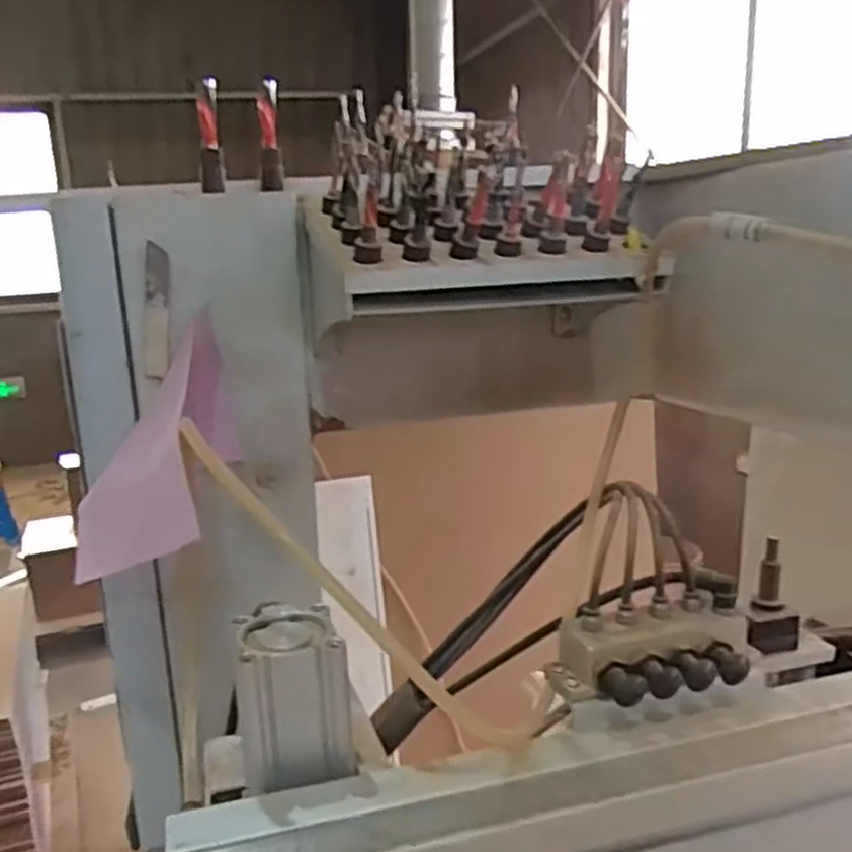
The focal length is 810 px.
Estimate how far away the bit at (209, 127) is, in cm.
66.8
